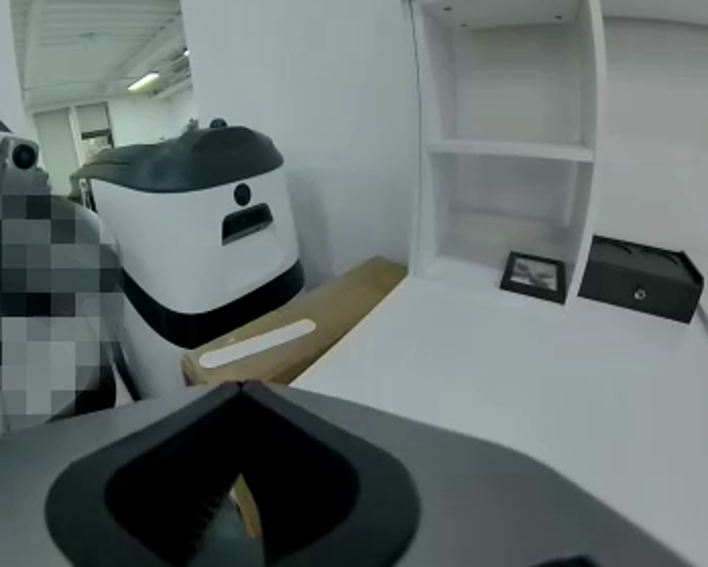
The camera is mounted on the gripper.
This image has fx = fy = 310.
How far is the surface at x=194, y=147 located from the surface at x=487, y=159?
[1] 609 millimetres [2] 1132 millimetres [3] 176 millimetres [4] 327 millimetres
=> [1]
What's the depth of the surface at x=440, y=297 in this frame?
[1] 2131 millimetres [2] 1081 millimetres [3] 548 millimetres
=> [3]
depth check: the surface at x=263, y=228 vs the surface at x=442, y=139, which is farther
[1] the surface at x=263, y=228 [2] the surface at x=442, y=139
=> [1]
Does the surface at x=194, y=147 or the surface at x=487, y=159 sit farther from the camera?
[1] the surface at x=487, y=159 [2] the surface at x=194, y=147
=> [1]
